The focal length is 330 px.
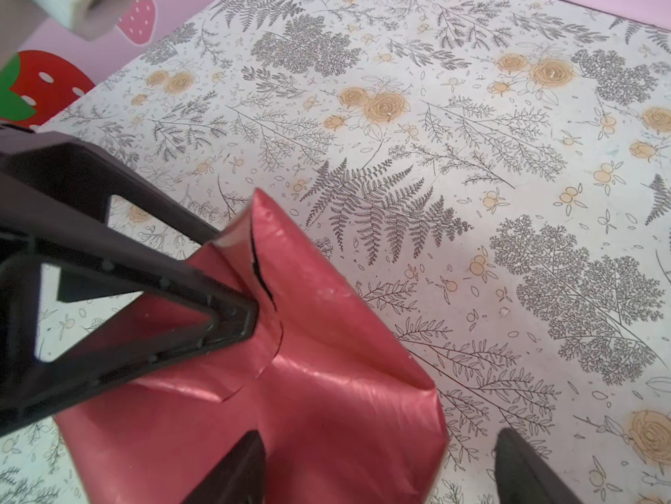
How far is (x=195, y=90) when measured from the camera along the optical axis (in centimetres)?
44.9

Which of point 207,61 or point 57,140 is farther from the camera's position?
point 207,61

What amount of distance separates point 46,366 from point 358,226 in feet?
0.718

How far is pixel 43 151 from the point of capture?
135 mm

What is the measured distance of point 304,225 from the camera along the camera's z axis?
12.16 inches

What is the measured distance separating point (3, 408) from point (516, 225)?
0.286 metres

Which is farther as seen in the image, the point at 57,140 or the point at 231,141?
the point at 231,141

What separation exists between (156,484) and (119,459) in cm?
1.5

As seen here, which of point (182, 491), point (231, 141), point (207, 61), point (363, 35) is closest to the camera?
point (182, 491)

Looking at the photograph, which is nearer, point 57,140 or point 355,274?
point 57,140

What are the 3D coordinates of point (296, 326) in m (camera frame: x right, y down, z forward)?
(-0.013, 0.026, 0.125)

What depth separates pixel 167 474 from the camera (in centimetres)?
11.7

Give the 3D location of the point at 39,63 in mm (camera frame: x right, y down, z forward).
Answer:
(-396, -239, 518)

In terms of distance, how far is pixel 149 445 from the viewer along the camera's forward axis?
0.399 ft

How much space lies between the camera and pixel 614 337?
0.654 ft

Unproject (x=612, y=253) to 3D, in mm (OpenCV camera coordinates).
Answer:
(208, 1, 223)

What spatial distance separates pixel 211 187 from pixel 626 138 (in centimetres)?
39.3

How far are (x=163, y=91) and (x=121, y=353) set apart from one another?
1.437 ft

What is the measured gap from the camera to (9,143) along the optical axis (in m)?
0.124

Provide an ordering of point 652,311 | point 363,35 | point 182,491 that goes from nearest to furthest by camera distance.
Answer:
point 182,491 → point 652,311 → point 363,35

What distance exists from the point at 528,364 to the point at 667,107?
0.864 feet

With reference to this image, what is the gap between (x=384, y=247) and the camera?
0.910 ft

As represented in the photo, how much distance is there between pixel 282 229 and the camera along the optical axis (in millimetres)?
129
